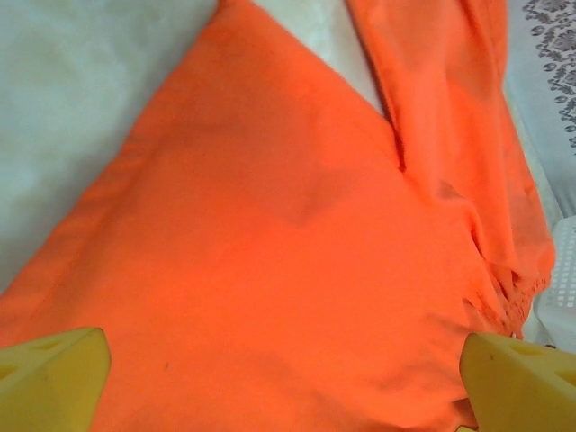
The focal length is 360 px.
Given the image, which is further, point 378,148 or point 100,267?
point 378,148

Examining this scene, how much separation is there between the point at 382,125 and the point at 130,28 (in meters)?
0.21

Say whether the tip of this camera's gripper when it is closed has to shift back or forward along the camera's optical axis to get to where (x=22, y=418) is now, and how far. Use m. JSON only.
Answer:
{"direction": "back", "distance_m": 0.028}

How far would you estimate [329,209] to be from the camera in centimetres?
26.7

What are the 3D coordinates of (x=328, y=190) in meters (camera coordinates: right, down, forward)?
(0.035, -0.022, 0.267)

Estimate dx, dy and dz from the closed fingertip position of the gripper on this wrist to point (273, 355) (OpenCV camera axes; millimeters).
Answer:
(-7, 57, 143)

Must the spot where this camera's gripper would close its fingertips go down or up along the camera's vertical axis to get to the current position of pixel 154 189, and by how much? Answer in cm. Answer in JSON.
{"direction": "up", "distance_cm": 5.1}

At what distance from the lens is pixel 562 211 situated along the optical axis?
66.7 centimetres

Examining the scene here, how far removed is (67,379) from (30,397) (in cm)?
1.1

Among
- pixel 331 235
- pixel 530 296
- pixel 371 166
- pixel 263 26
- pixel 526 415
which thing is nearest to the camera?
pixel 526 415

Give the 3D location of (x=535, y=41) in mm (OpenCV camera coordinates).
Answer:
(353, -246, 487)

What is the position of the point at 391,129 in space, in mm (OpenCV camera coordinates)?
(98, -81, 317)

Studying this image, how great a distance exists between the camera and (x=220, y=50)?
0.717ft

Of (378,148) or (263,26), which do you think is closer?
(263,26)

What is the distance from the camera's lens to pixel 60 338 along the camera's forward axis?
83mm

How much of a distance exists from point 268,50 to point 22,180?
164mm

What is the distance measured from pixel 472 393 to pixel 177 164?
0.17 meters

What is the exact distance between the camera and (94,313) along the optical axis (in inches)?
7.01

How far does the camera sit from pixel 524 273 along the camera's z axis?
0.45 meters

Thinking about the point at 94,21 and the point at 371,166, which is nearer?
the point at 94,21

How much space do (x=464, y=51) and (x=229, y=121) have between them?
1.069 ft

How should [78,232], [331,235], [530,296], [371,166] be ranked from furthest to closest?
[530,296], [371,166], [331,235], [78,232]

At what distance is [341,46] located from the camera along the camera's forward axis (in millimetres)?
303

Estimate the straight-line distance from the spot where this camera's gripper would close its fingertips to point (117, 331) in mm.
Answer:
128

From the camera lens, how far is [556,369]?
7.0 cm

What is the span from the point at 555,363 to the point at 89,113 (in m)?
0.21

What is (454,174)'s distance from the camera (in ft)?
1.30
